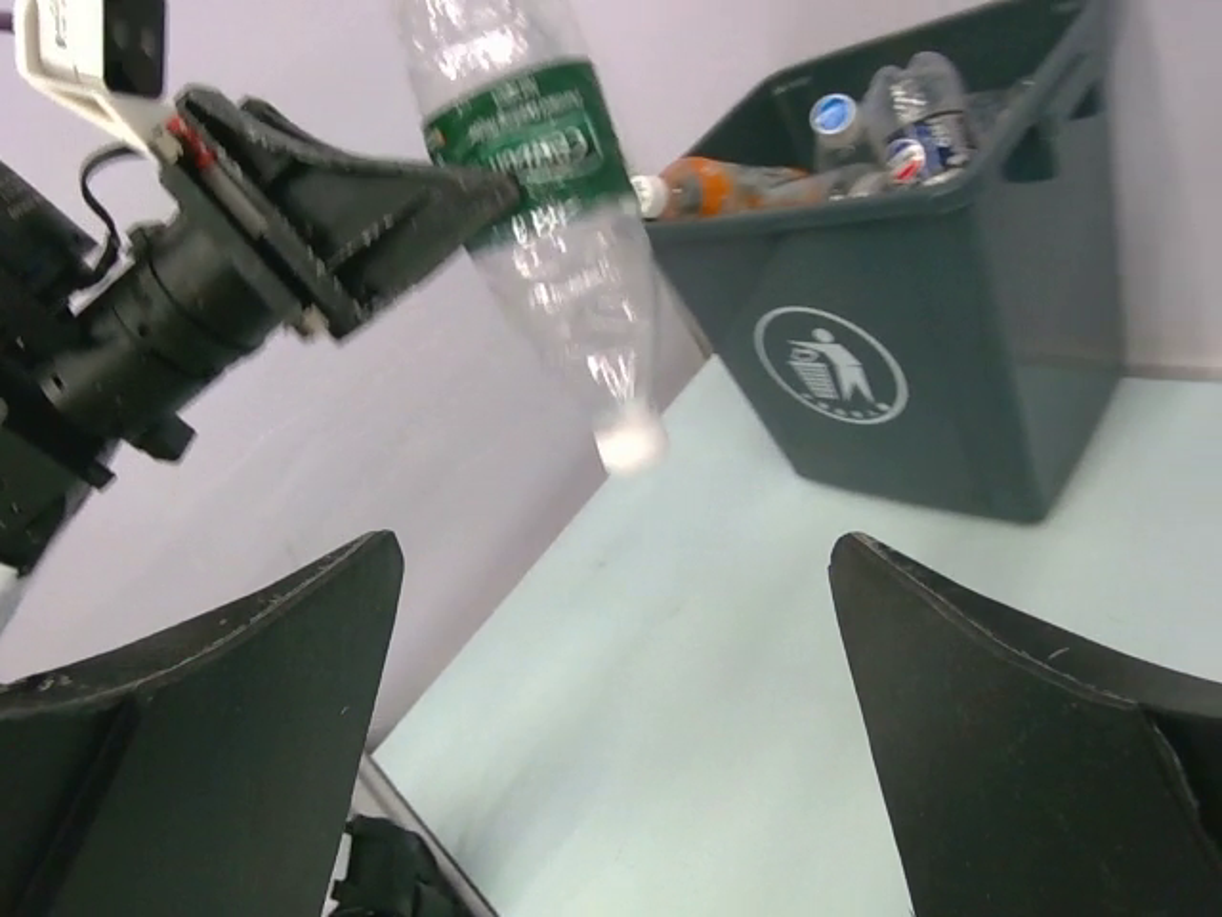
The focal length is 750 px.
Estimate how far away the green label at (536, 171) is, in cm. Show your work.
Real span: about 5.7 cm
Edges: (499, 83), (558, 224)
Span in pixels = sqrt((558 - 499)^2 + (224 - 83)^2) = 153 px
Depth = focal length * real span / span in pixels = 750 * 5.7 / 153 = 27.9 cm
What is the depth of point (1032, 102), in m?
0.424
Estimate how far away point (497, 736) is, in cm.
76.8
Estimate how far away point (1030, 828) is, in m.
0.078
